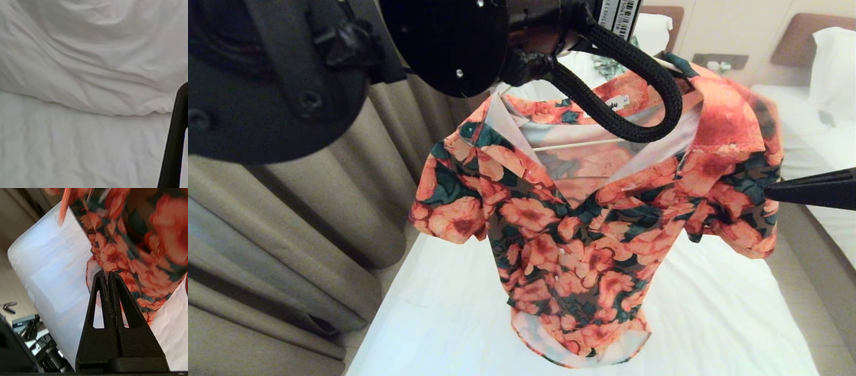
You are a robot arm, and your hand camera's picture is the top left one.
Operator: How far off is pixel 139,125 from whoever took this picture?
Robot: Estimated at 105.0 centimetres.
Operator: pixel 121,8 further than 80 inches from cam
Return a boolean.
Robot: False
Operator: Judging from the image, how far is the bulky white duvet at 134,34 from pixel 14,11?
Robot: About 36.0 centimetres.
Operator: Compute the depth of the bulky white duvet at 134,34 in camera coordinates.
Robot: I'd estimate 97.1 centimetres.
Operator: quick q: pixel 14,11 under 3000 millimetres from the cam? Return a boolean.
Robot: True
